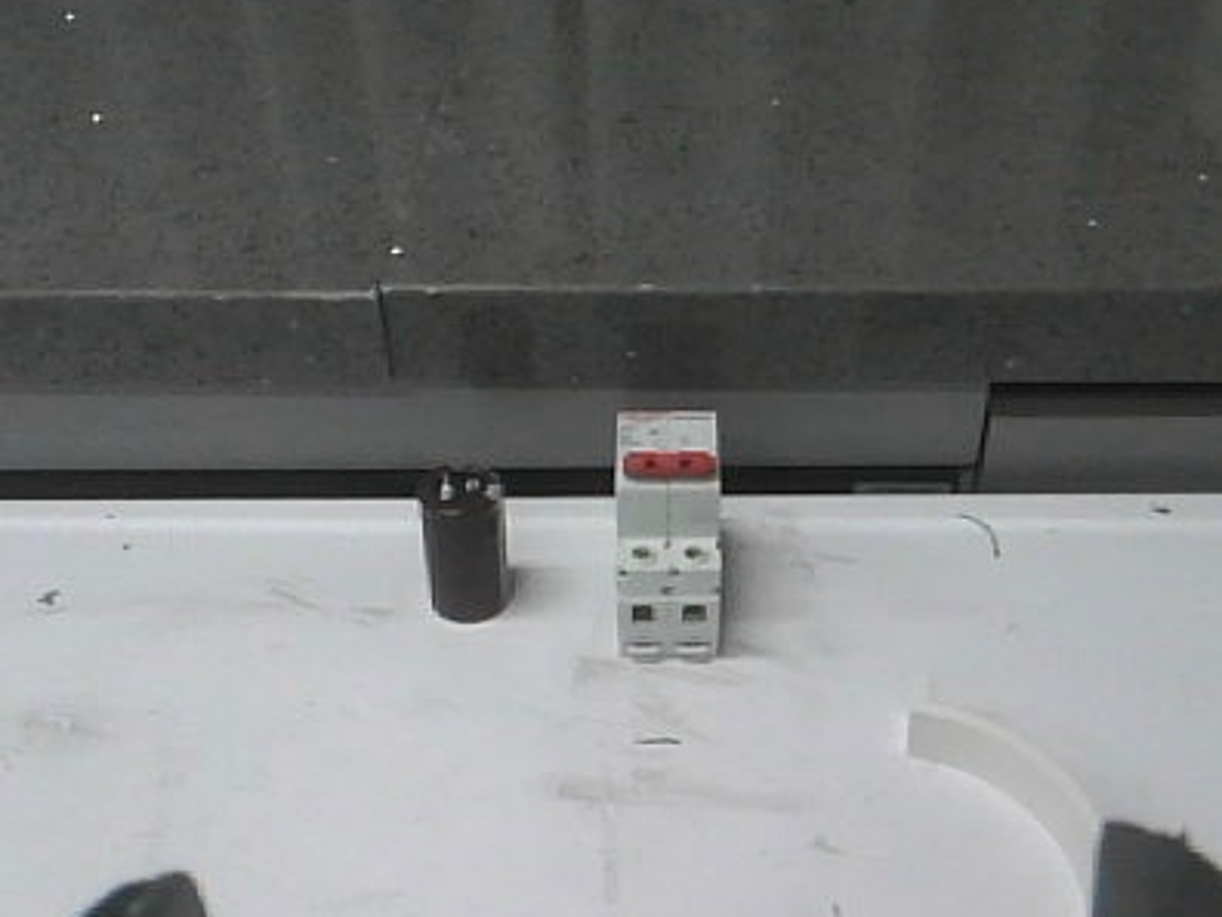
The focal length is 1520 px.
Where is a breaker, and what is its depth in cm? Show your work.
Pixel: (665, 452)
Edges: (668, 412), (668, 656)
Size in the image = 656 − 412 = 244 px
True size ≈ 8.5 cm
Distance from the camera = focal length × true size ÷ size in the image = 1520 × 8.5 ÷ 244 = 53.0 cm
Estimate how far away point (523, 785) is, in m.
0.49
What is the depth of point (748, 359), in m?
0.56
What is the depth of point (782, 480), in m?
0.61
